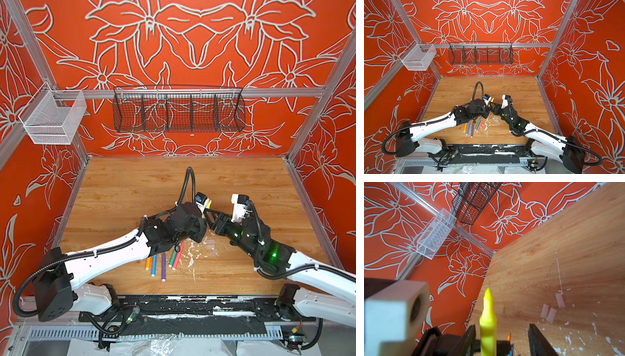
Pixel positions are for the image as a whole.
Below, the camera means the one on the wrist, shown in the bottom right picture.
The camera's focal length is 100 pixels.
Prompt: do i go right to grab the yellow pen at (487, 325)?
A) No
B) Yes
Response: A

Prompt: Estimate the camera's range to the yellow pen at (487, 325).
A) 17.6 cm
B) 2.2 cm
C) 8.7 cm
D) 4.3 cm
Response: C

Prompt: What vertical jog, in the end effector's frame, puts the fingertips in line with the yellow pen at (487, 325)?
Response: up 1.0 cm

